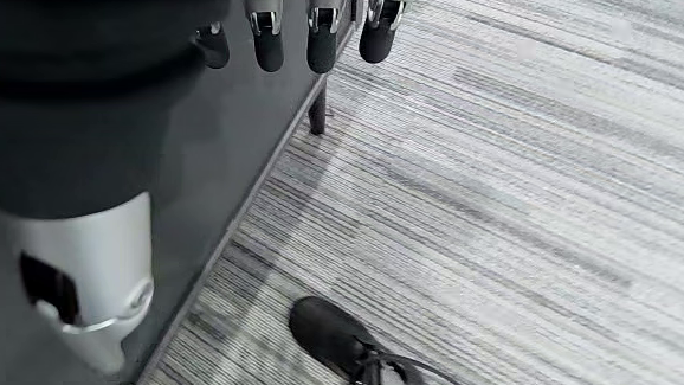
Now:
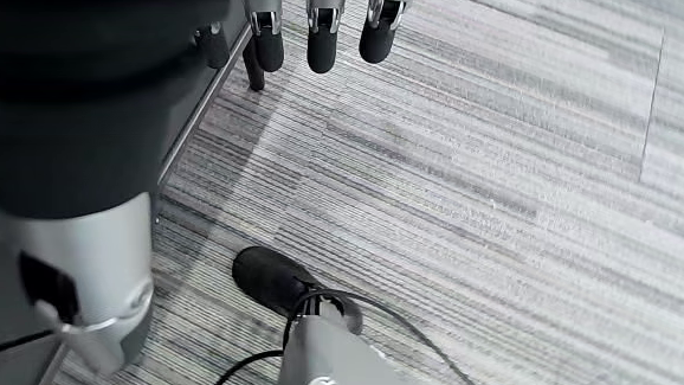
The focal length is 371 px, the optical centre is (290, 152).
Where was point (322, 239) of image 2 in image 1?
[382, 295]
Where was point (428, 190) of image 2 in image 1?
[502, 249]
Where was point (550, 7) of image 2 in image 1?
[639, 51]
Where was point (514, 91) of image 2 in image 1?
[600, 142]
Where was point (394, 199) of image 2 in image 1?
[463, 257]
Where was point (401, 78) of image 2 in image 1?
[469, 125]
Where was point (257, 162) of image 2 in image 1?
[315, 207]
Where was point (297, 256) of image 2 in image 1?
[356, 311]
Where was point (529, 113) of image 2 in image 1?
[619, 167]
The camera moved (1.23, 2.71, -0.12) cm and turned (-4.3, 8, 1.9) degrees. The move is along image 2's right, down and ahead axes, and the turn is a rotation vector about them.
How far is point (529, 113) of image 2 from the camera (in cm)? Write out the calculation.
Same point in image 1: (619, 167)
Lens distortion: small
Corrected for the turn = (619, 167) rotated by (4.3, -8, -1.9) degrees = (536, 130)
Disparity in y = 130 - 113 = 17 px
Pixels from centre = 130 - 152 = -22 px
Depth = (focal length * move down - pixels from centre * move ahead) / disparity = (371 * 2.71 - (-22) * (-0.12)) / 17 = (1005.41 - 2.64) / 17 = 1002.77 / 17 = 59.0 cm
